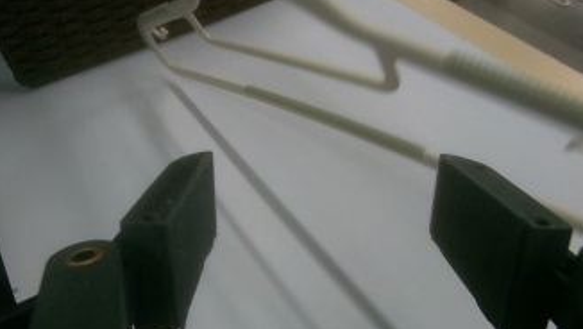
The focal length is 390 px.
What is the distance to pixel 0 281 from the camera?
0.875 ft

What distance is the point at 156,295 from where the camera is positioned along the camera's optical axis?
2.81 inches

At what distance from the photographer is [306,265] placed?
28.0cm

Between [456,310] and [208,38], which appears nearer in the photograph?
[456,310]

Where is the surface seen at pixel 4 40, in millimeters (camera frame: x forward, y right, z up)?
(328, -248, 108)

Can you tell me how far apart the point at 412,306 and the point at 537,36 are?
5.588 ft

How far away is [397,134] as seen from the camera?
360mm

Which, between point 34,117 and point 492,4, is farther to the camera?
point 492,4

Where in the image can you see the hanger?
(340, 18)

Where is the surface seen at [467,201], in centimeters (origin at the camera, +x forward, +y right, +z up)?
(8.7, 3.9, -0.8)

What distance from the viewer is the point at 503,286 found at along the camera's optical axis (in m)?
0.076

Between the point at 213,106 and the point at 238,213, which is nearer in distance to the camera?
the point at 238,213

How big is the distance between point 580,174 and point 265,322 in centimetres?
29.9

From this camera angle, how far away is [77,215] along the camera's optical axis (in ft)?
0.971

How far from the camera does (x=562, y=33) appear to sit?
1.587m

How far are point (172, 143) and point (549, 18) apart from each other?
74.41 inches

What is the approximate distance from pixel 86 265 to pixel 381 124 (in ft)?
1.086

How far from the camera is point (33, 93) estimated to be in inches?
14.60
